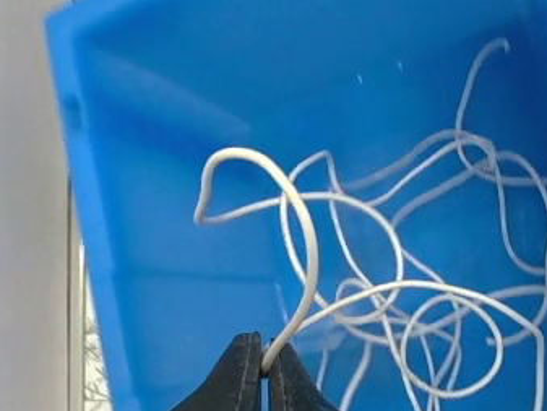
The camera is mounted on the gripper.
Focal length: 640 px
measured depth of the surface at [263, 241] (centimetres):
28.1
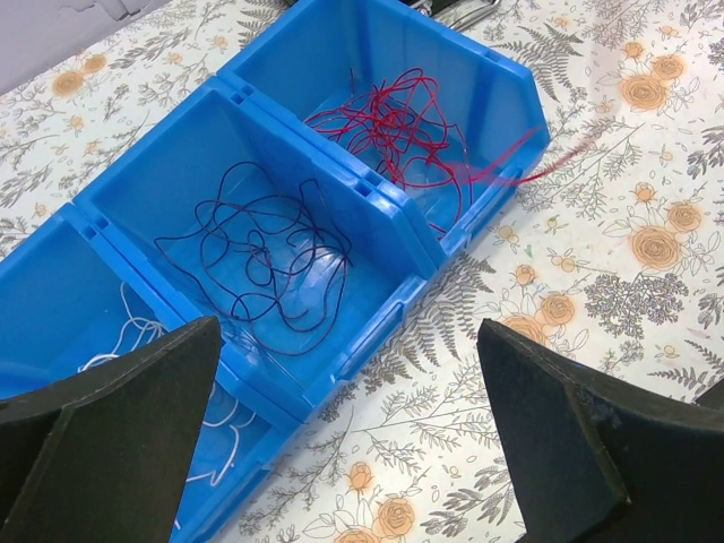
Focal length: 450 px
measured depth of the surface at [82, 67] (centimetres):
54.6
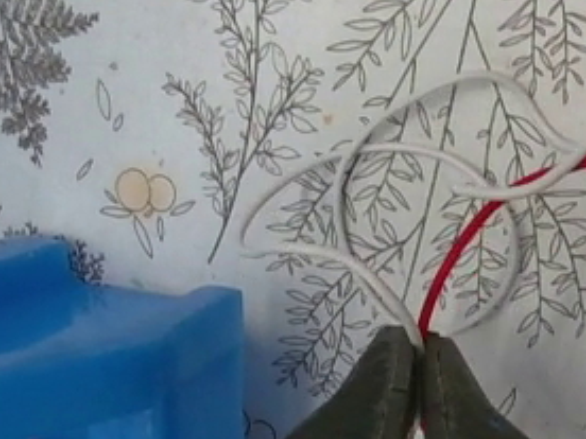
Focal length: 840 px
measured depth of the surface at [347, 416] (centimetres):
10.0
